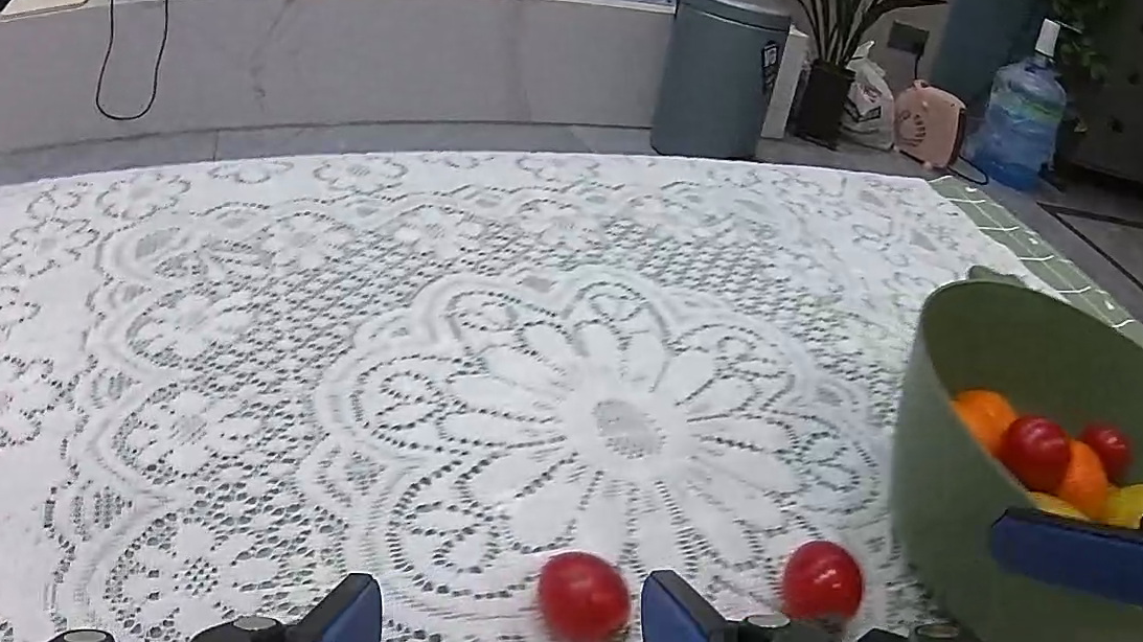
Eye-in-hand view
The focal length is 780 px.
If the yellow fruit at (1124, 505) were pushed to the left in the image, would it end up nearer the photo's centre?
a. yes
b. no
a
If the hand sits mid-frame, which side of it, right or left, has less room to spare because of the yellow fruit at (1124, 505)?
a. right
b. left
a
